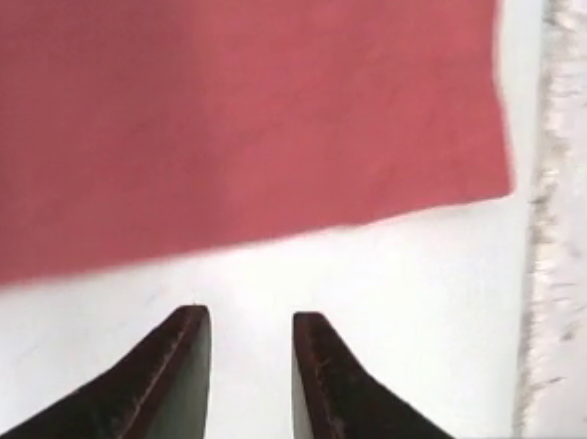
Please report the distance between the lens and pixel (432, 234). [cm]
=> 33.1
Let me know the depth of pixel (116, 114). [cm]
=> 26.6
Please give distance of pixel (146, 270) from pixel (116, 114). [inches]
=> 2.3
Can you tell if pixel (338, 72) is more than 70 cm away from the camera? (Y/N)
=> N.
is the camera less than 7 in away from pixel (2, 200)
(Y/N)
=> N.
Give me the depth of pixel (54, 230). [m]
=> 0.266
